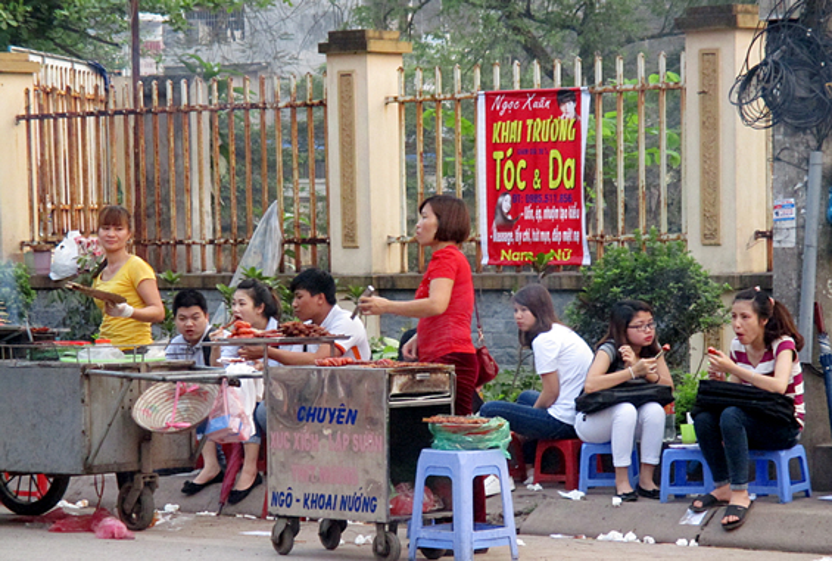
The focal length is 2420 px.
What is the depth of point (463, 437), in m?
11.102
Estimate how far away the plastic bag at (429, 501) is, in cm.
1146.1
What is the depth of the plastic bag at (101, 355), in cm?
1271.1
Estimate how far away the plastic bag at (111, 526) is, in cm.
1267.2
